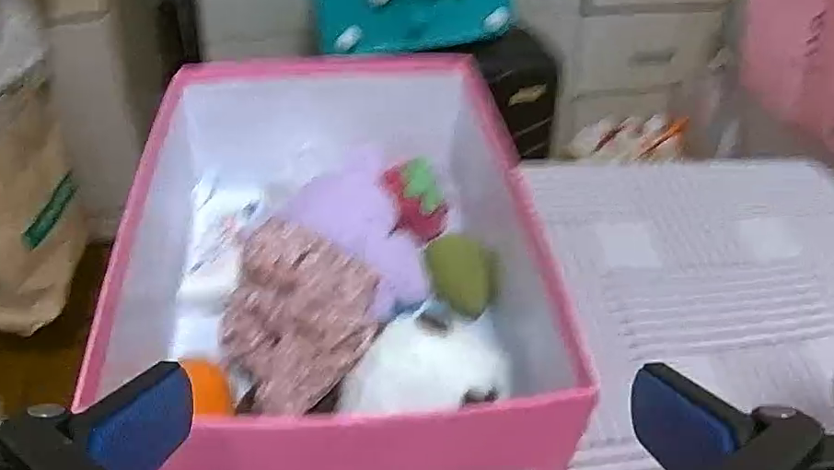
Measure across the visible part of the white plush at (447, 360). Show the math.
Real size ≈ 7.1 cm
Edge pixels: (358, 365), (506, 357)
Apparent size = √((506 - 358)² + (365 - 357)²) = 148 px
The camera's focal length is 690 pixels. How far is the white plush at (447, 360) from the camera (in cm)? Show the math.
Distance = focal length · real size / apparent size = 690 · 7.1 / 148 = 33.1 cm
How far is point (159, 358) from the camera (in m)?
0.364
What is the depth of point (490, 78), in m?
1.002
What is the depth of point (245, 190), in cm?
50.7
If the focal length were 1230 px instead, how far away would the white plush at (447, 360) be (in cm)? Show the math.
Distance = focal length · real size / apparent size = 1230 · 7.1 / 148 = 59.0 cm
